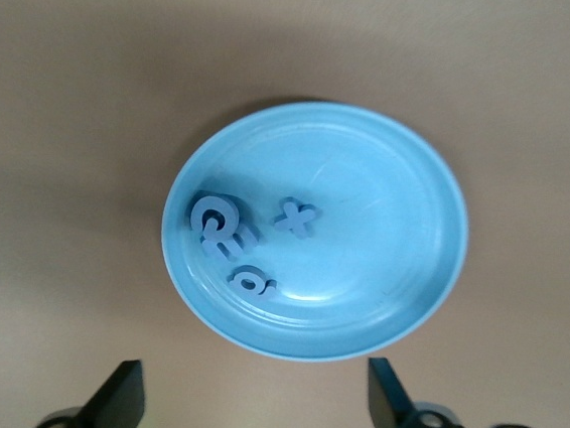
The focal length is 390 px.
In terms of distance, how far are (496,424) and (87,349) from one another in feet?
1.225

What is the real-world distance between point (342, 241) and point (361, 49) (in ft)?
0.391

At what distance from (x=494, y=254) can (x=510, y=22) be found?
5.75 inches

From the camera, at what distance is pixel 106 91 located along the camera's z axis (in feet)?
0.758

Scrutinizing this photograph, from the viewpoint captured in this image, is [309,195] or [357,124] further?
[309,195]

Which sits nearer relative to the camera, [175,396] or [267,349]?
[267,349]

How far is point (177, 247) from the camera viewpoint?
25.9 centimetres

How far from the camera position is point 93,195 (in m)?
0.263

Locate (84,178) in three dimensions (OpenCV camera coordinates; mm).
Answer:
(-134, -23, 258)

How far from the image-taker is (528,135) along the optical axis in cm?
23.2

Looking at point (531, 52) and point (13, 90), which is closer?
point (531, 52)

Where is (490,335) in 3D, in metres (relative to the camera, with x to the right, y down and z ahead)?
(0.162, 0.096, 0.303)

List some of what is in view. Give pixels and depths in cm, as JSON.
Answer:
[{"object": "blue letters", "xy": [244, 244], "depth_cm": 26.7}]

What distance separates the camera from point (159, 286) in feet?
0.970

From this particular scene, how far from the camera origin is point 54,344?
0.330 meters

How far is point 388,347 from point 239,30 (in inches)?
10.05

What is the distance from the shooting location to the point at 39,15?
0.702 ft

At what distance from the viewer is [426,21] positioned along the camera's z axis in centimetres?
20.8
